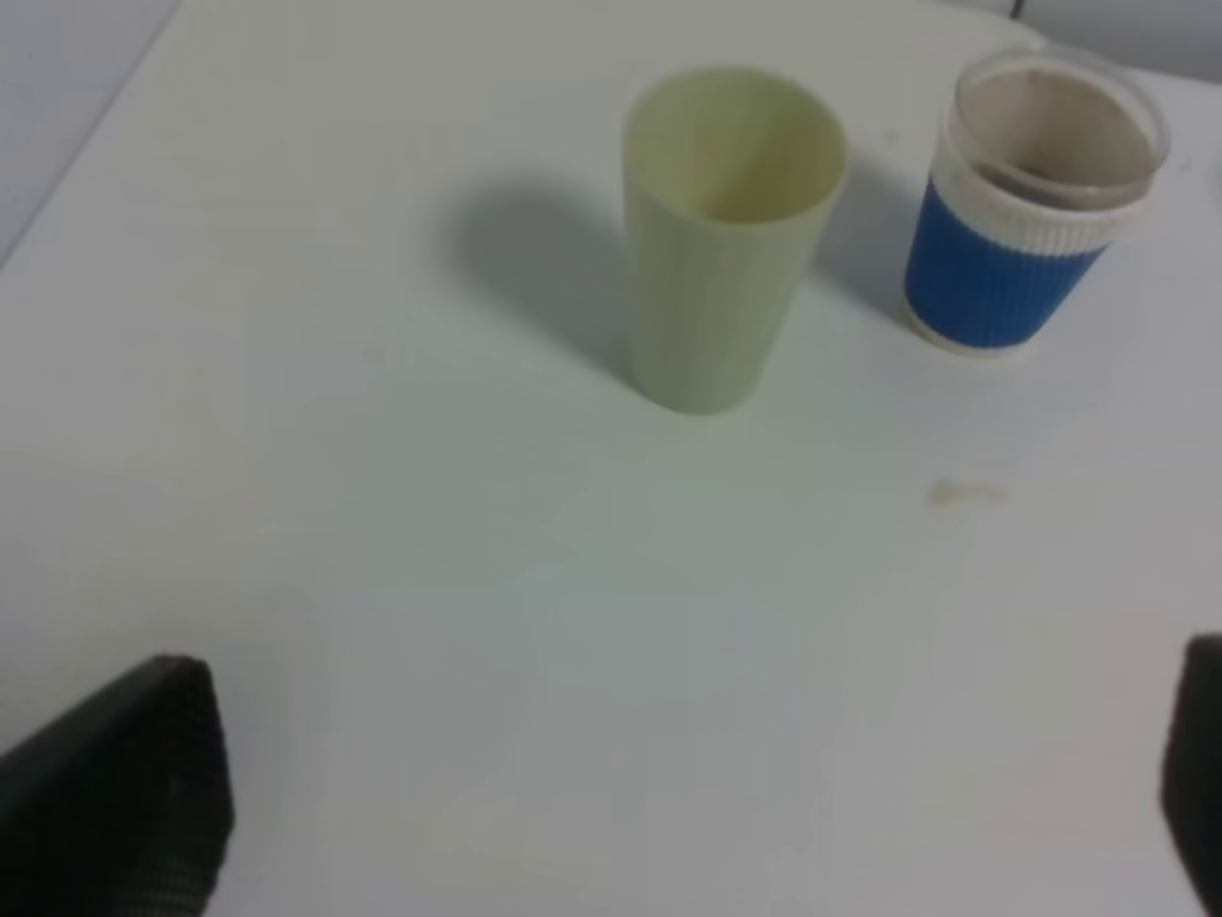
For a grab at the centre of this view, which way would the grab be too far relative to the blue cup at (1051, 153), right or left?
left
Which of the blue cup at (1051, 153) or the pale yellow-green cup at (736, 157) does not have the other one to its left, from the camera's view?
the pale yellow-green cup
